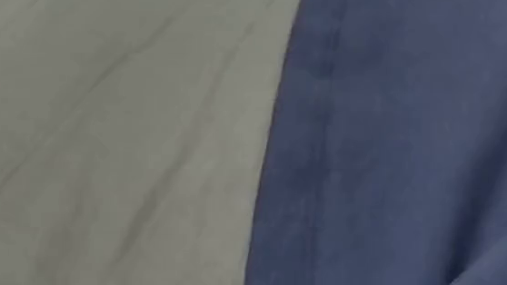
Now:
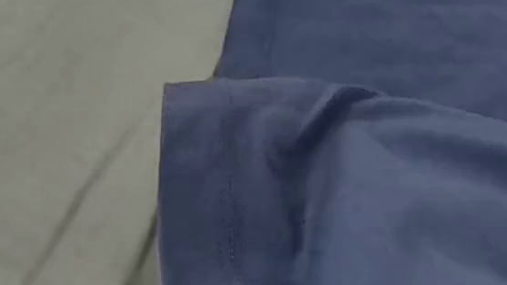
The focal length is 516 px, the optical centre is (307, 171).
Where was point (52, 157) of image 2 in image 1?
out of view
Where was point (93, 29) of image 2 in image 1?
out of view
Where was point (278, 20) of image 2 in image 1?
out of view
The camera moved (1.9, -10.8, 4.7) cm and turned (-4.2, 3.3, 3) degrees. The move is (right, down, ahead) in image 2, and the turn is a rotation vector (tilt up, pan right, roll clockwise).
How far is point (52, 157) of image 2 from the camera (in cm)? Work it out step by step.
In image 1: out of view, so can't triangulate
Estimated depth ≈ 17.0 cm
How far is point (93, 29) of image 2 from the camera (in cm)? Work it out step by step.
In image 1: out of view, so can't triangulate
Estimated depth ≈ 20.0 cm
